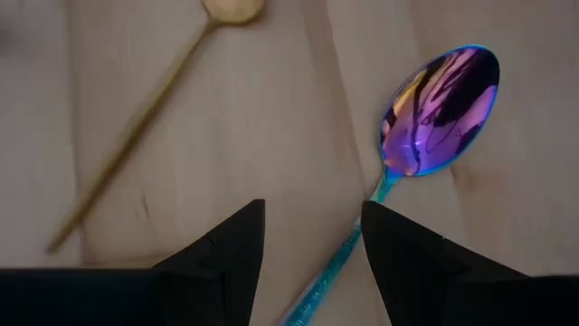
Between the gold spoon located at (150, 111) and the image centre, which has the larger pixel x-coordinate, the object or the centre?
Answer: The centre
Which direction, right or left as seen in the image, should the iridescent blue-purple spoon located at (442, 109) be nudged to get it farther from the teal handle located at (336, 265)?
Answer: Right
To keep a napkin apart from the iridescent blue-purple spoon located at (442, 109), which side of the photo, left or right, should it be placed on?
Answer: Left
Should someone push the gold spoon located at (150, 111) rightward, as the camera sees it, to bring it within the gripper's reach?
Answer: Yes
